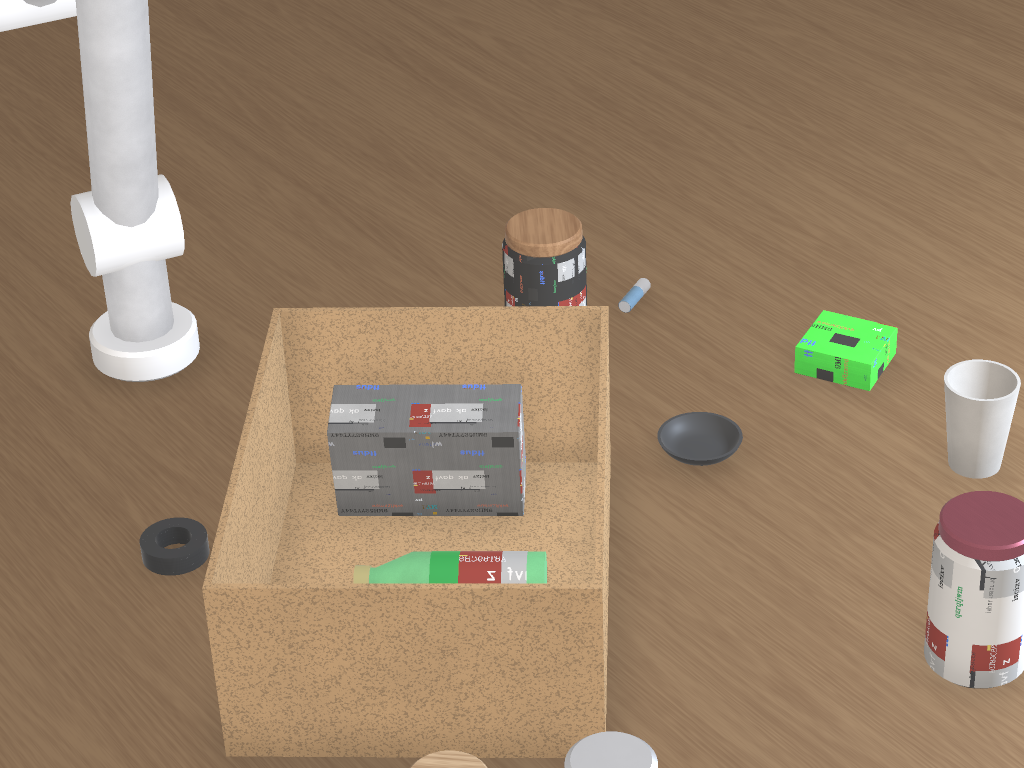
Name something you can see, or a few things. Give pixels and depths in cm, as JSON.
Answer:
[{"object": "battery", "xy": [634, 295], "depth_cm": 231.7}, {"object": "jar", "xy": [977, 591], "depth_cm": 175.6}]

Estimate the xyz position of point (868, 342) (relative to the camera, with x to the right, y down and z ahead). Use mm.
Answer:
(347, -40, 2193)

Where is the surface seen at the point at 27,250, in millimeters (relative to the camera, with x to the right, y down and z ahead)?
(-531, -146, 2467)

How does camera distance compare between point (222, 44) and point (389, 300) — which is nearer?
point (389, 300)

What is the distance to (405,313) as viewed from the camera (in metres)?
2.011

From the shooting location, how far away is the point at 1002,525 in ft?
5.765

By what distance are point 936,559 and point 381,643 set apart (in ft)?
1.453

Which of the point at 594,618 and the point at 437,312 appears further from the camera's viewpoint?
the point at 437,312

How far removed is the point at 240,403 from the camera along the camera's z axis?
2201 millimetres

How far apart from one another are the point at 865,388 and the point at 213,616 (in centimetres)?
76.0

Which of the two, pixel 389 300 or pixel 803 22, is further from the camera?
pixel 803 22

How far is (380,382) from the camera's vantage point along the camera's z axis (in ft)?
6.736

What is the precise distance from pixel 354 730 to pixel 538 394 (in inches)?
16.47

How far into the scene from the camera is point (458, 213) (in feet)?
8.206

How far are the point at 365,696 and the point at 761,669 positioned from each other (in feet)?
1.099

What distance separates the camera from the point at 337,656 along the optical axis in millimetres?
1719

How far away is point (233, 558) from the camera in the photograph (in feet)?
5.854

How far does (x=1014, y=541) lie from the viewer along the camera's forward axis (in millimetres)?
1740
